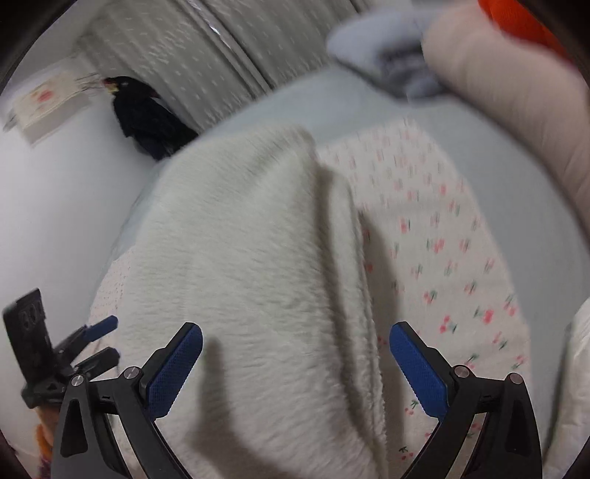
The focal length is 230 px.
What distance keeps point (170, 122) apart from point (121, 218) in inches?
40.23

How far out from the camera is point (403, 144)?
28.7 centimetres

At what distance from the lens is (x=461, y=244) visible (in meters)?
0.174

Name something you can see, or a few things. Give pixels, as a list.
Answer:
- curtain (221, 58)
- fleece (249, 276)

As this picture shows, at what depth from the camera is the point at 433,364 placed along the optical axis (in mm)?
69

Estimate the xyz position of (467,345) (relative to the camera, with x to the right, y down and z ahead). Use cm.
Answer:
(13.6, 6.9, 13.1)

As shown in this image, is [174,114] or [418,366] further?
[174,114]

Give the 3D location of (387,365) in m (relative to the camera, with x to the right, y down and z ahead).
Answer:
(0.074, 0.087, 0.158)

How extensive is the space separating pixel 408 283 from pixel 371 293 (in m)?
0.035

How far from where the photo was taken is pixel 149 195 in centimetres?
107.7

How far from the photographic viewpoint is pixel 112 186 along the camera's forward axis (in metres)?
1.516

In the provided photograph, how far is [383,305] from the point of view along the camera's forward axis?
0.187 meters

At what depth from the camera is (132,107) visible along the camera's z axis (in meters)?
1.339

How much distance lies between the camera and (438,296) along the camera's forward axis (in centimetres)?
16.4

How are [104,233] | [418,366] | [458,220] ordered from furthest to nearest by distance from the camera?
[104,233] > [458,220] > [418,366]

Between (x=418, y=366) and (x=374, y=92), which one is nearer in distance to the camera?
(x=418, y=366)

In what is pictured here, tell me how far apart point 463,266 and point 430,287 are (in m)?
0.038

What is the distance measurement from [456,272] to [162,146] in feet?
8.058
